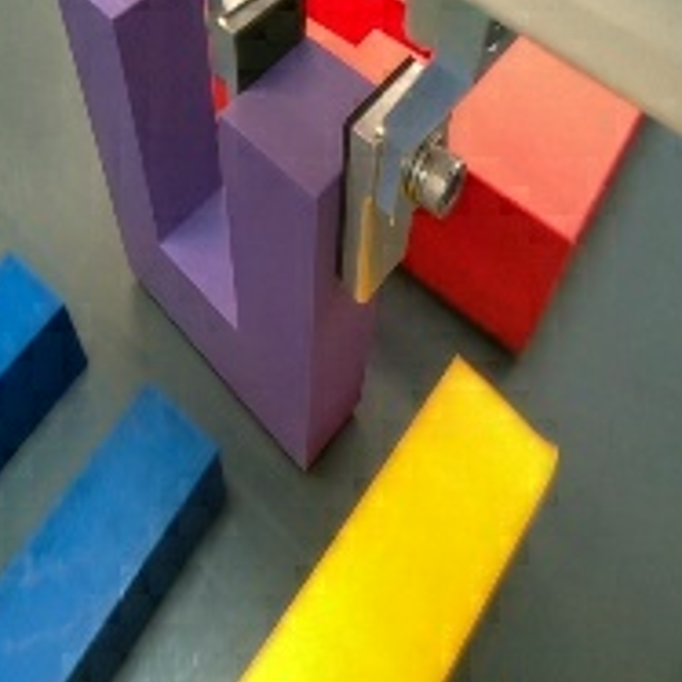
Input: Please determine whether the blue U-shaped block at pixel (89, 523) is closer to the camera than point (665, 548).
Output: Yes.
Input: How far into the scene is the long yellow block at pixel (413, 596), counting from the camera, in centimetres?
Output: About 15.1 centimetres.
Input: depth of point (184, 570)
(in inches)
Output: About 7.2 inches.
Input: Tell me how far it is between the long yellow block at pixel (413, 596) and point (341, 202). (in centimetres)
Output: About 7.8 centimetres.
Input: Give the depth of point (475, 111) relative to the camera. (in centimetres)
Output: About 20.7 centimetres.
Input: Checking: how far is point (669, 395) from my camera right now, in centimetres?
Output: About 22.9 centimetres.
